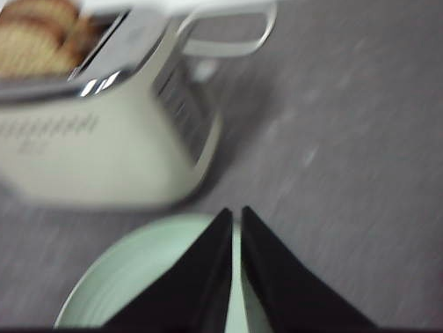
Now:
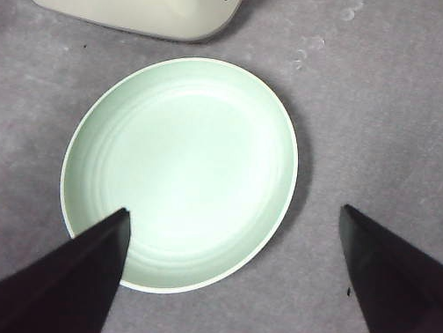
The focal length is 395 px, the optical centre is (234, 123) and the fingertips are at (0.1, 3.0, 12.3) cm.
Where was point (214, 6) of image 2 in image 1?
[184, 173]
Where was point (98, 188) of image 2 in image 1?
out of view
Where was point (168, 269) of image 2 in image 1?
out of view
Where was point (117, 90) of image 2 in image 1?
[102, 265]
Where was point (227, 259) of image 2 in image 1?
out of view
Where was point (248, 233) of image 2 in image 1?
out of view
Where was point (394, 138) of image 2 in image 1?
[376, 266]
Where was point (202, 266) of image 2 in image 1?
out of view
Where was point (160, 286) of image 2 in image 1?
out of view
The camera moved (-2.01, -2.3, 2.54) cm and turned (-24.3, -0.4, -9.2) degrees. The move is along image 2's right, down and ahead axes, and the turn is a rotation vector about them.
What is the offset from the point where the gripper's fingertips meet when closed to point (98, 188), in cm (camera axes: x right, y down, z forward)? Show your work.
Same point in image 1: out of view, so can't triangulate
Depth ≈ 34.7 cm
Right of the camera = (x − centre x) × depth ÷ focal length = (98 − 234) × 34.7 ÷ 395 = -11.9 cm
Down from the camera = (y − centre y) × depth ÷ focal length = (188 − 123) × 34.7 ÷ 395 = 5.7 cm
From the fingertips = (right, down, depth) − fingertips = (-11.9, 5.7, 34.7) − (0.1, 3.0, 12.3) = (-12.0, 2.7, 22.4) cm
Between the fingers? no
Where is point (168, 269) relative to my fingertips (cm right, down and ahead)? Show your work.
Same point in image 1: out of view, so can't triangulate
Depth ≈ 30.7 cm
Right of the camera ≈ -5.1 cm
Down from the camera ≈ 11.2 cm
From the fingertips = (right, down, depth) − fingertips = (-5.1, 11.2, 30.7) − (0.1, 3.0, 12.3) = (-5.2, 8.2, 18.4) cm
Between the fingers? no
